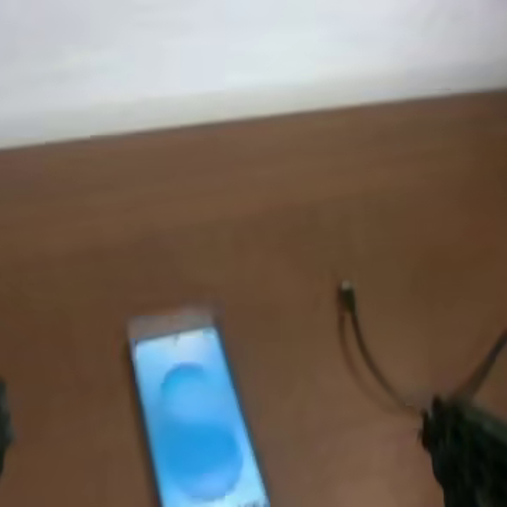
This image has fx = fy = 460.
[INFO] offset from gripper axis to the phone at 207,473: left: 0.5 inches, down: 8.6 inches
[INFO] the phone at 207,473 along-axis offset from the fingertips: 6.2 inches
